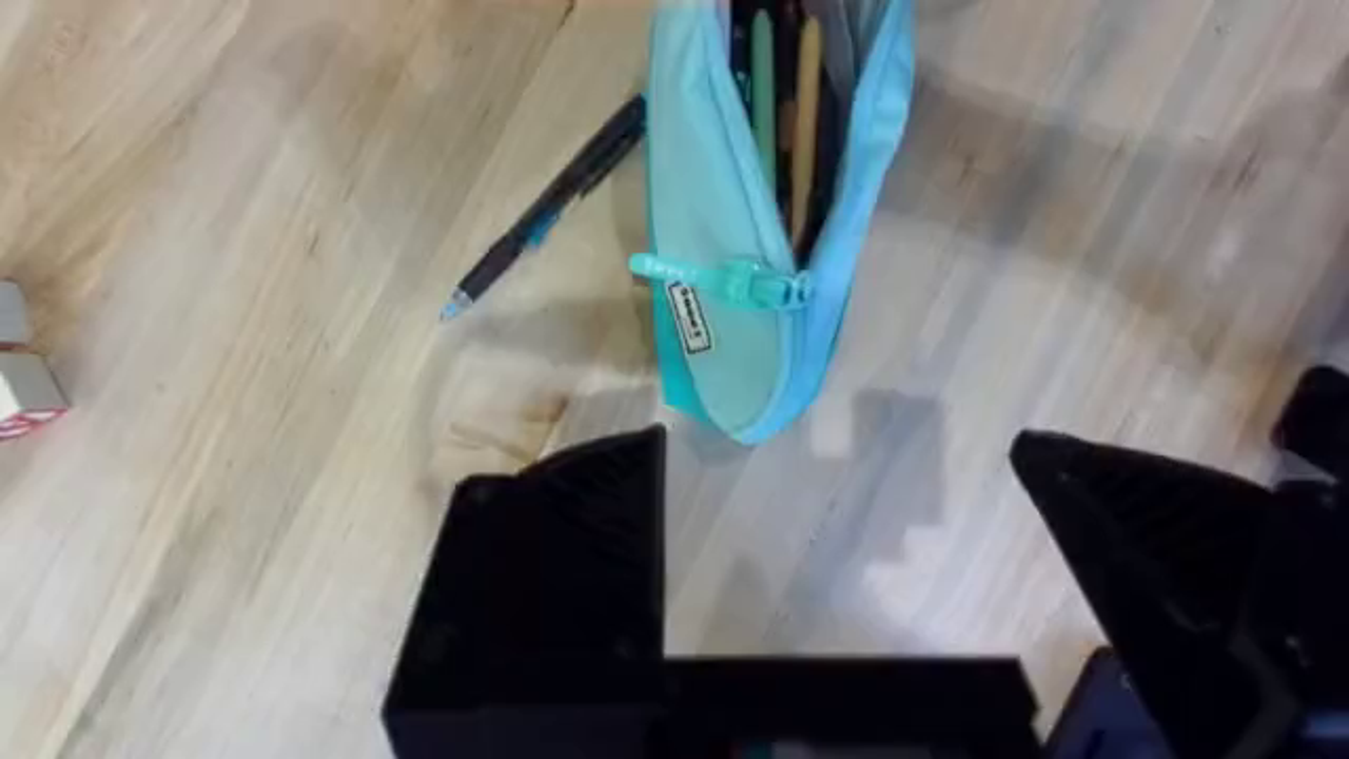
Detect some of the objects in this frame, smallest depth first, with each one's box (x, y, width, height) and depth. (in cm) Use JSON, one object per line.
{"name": "light blue pencil case", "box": [630, 0, 285, 445], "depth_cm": 31.3}
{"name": "yellow pencil", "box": [788, 17, 34, 232], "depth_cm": 34.7}
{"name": "green pencil", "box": [750, 11, 28, 185], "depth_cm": 35.1}
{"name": "black pen", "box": [441, 95, 204, 225], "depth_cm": 37.0}

